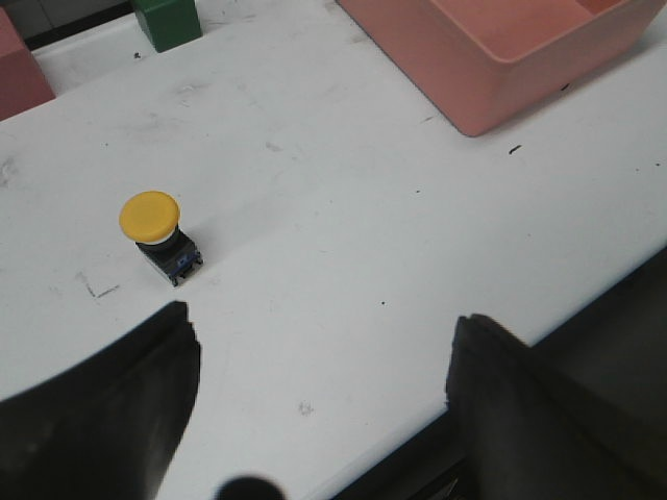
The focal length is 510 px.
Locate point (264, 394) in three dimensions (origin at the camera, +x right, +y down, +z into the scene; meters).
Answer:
(-0.048, 0.116, 0.355)

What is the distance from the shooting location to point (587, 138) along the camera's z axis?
18.53 inches

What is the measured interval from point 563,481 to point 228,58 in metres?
0.495

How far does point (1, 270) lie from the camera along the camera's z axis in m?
0.394

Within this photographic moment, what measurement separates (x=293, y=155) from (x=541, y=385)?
0.387 meters

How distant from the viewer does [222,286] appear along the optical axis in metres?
0.393

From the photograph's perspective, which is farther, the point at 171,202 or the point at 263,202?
the point at 263,202

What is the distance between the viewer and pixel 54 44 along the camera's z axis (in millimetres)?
506

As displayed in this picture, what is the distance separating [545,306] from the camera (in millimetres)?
391

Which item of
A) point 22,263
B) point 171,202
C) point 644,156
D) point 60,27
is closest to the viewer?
point 171,202

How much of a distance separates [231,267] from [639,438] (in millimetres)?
352

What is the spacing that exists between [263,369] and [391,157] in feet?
0.696

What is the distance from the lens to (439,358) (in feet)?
1.214

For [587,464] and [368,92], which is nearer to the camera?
[587,464]

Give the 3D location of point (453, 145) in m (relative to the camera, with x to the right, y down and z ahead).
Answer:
(0.108, -0.074, 0.462)

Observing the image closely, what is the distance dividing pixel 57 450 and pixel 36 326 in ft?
1.178

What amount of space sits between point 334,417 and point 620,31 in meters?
0.413

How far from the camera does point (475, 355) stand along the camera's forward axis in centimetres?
10.3

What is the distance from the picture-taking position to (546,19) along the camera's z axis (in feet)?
1.770

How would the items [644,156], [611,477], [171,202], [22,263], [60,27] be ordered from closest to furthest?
1. [611,477]
2. [171,202]
3. [22,263]
4. [644,156]
5. [60,27]

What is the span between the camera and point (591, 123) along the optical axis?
0.479m

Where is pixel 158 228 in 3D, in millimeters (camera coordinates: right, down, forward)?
(-113, 1, 331)

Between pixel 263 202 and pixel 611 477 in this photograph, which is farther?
pixel 263 202
